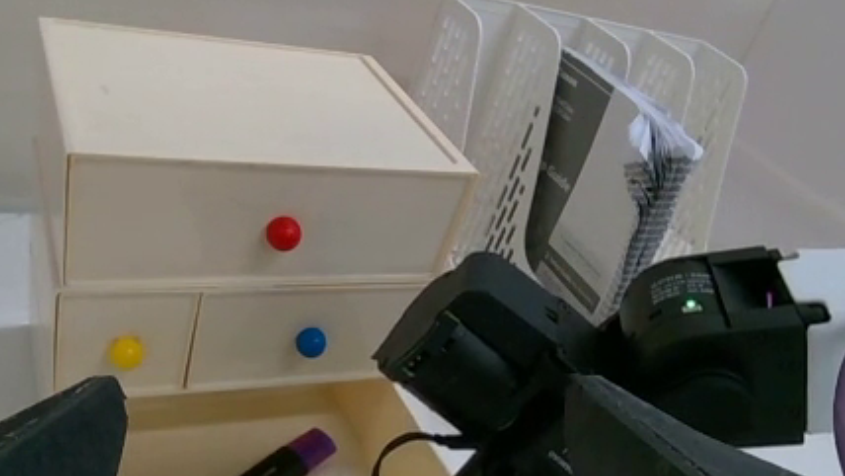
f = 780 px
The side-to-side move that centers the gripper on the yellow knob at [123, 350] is 128 millimetres to the left.
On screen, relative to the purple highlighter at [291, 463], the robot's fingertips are higher.
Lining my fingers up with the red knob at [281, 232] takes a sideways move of 40 millimetres to the left.
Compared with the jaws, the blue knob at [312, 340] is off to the left.
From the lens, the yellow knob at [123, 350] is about 424 millimetres away.
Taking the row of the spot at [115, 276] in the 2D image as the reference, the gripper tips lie below it.
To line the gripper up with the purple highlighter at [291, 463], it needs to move 47 millimetres to the left.
